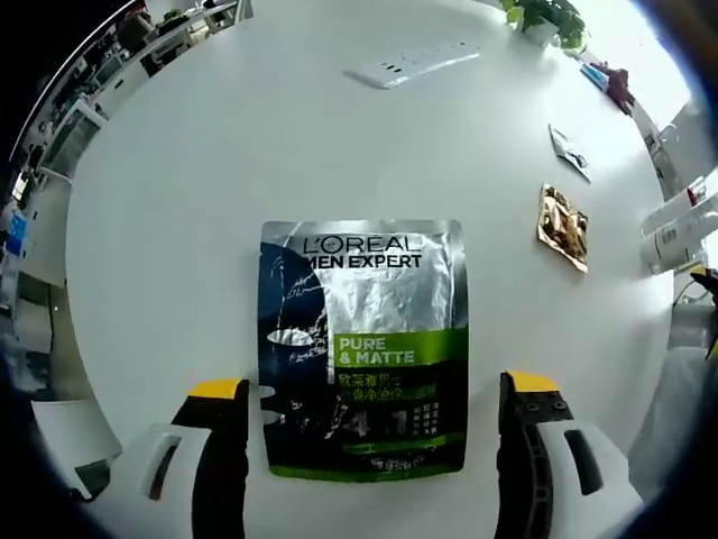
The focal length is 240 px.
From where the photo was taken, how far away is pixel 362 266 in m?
0.12

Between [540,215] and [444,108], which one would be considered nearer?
[540,215]

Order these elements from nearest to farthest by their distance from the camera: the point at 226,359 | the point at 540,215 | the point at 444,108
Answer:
1. the point at 226,359
2. the point at 540,215
3. the point at 444,108

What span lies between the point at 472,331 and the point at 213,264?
0.537 ft

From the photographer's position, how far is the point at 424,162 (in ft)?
0.50

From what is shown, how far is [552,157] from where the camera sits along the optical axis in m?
0.16

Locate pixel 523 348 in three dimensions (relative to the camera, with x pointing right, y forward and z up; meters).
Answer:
(0.102, 0.120, -0.051)

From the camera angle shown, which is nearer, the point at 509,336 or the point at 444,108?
the point at 509,336

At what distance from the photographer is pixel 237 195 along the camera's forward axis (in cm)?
14.3

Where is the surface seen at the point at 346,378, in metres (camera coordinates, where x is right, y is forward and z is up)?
(-0.008, 0.102, -0.051)

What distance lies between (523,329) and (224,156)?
9.91 inches

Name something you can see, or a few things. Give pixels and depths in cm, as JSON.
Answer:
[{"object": "white table", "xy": [202, 180], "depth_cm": 14.7}]

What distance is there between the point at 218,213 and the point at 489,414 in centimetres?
22.1

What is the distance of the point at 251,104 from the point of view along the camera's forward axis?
6.67 inches

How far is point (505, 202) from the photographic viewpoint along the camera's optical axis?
14.5 centimetres

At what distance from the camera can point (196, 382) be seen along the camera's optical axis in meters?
0.11

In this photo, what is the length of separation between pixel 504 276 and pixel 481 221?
0.127 feet

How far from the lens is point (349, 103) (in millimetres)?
167
